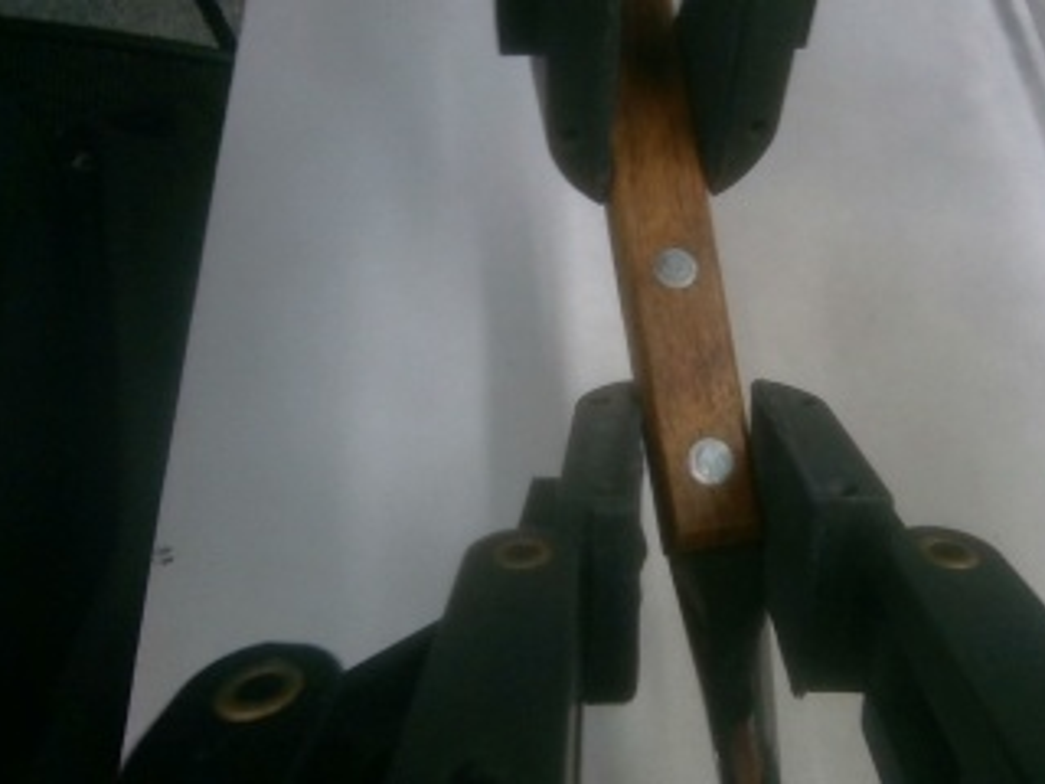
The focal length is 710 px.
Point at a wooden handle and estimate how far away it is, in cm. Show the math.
Location: (661, 204)
Edges: (618, 283), (718, 266)
Apparent size = sqrt((718 - 618)**2 + (283 - 266)**2) = 101 px
Actual size ~ 1.2 cm
Distance from the camera = focal length * actual size / apparent size = 710 * 1.2 / 101 = 8.4 cm
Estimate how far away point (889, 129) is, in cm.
19.0
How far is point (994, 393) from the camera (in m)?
0.17
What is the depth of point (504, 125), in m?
0.16
